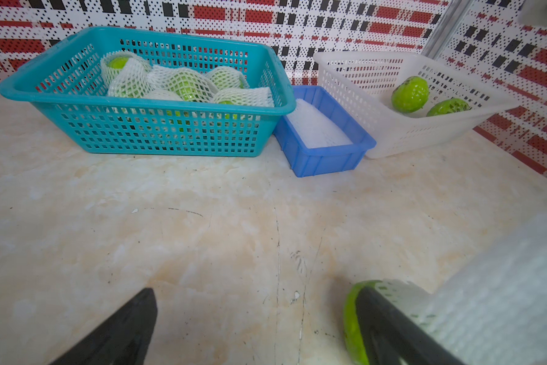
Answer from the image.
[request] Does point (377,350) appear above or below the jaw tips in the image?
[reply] Below
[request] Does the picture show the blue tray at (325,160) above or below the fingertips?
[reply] Above
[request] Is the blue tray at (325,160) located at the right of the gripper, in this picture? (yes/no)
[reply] Yes
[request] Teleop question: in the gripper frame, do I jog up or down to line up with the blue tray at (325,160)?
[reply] Down
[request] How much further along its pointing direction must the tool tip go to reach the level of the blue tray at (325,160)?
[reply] ~0.245 m
